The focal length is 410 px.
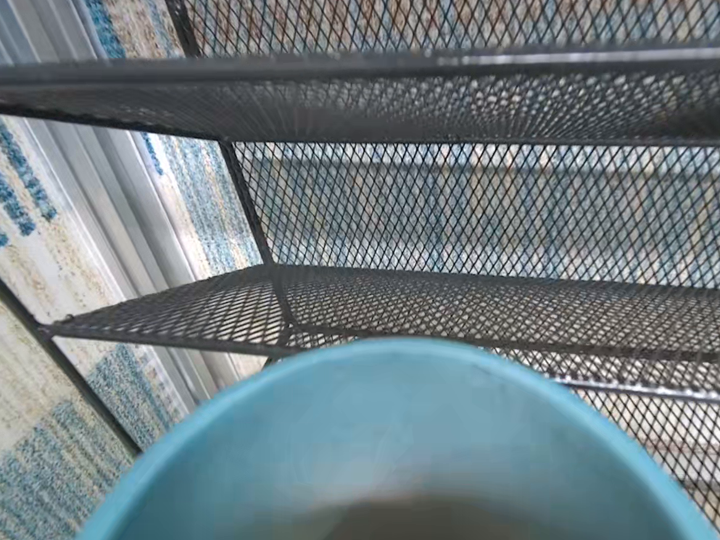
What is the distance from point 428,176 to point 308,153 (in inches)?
2.50

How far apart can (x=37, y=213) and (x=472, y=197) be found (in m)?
0.240

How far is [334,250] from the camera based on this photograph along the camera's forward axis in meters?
0.258

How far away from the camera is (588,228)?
207 millimetres

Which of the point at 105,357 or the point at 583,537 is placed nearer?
the point at 583,537

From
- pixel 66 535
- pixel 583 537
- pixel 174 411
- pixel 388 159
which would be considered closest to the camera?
pixel 583 537

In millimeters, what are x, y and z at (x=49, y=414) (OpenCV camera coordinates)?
(-177, 79, 260)

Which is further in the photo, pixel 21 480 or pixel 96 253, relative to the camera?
pixel 96 253

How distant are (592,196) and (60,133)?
0.283 meters

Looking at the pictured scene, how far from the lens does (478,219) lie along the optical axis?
222 mm

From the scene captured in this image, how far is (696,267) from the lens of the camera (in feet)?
0.663

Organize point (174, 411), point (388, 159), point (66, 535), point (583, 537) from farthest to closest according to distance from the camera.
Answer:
point (174, 411) → point (66, 535) → point (388, 159) → point (583, 537)

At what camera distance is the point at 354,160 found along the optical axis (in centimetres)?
21.8

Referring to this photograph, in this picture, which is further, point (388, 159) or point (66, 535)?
point (66, 535)

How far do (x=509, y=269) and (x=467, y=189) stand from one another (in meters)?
0.054

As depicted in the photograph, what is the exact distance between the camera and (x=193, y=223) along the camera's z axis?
0.273 m

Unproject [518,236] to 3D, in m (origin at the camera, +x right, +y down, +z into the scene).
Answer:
(0.088, -0.017, 0.221)

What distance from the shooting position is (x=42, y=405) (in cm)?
25.7

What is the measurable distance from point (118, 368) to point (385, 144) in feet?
0.777

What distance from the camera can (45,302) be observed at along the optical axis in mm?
258

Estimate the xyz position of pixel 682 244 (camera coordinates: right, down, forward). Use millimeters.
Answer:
(168, -13, 198)

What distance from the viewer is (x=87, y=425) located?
0.283 m
